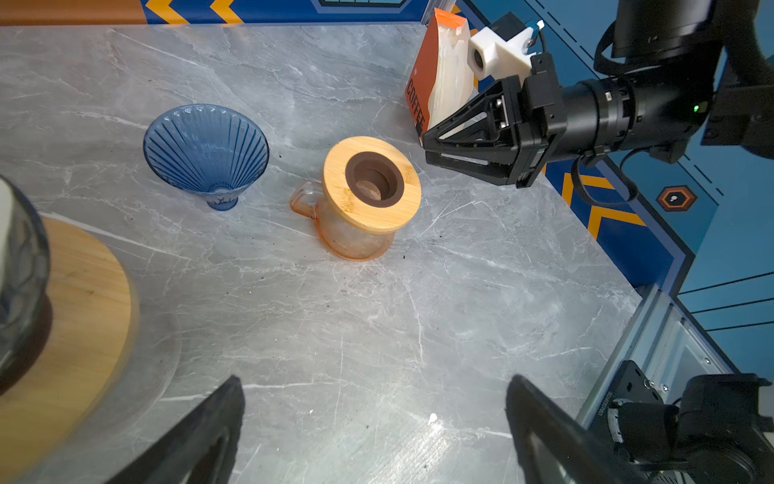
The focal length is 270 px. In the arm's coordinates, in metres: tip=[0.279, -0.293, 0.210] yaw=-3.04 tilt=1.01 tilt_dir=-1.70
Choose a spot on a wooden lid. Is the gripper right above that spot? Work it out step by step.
Wooden lid: pixel (361, 160)
Spot straight below the gripper: (303, 396)
Error right in the picture ≈ 0.019 m
Error up in the picture ≈ 0.190 m
Picture right, in the arm's axes = (cos(yaw), sin(yaw)) = (cos(-3.04), sin(-3.04)) = (-0.995, -0.101)
Picture up, in the arm's axes = (-sin(yaw), cos(yaw)) = (0.101, -0.995)
Move = error right × picture right + error up × picture up = 0.019 × (-0.995, -0.101) + 0.190 × (0.101, -0.995) = (0.000, -0.191) m
New position = tip + move = (0.279, -0.293) + (0.000, -0.191) = (0.279, -0.484) m
Length of the move = √(0.000² + (-0.191)²) = 0.191 m
Lined up (within 0.02 m)? 0.191 ≥ 0.02, so no
